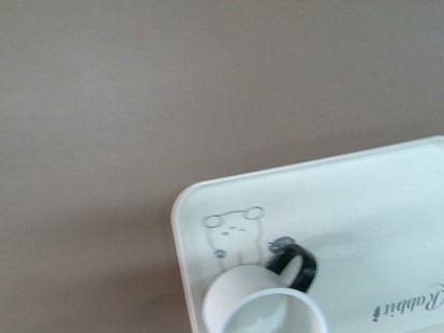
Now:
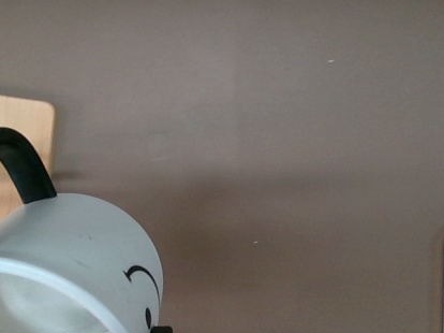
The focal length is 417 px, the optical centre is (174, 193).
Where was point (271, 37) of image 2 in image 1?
out of view
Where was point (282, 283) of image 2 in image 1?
out of view
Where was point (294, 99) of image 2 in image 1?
out of view
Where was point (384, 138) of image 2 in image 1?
[74, 95]
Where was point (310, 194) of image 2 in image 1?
out of view
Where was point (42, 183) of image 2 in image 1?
moved
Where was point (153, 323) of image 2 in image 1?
on the gripper
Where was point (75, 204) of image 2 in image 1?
out of view
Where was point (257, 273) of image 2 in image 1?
out of view
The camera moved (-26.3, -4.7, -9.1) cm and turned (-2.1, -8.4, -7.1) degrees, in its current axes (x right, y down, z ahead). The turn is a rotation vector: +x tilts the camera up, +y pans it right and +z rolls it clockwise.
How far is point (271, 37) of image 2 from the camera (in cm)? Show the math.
In image 1: out of view, so can't triangulate
Depth: about 46.4 cm
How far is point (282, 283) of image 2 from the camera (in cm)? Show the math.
In image 1: out of view, so can't triangulate
Depth: about 50.4 cm
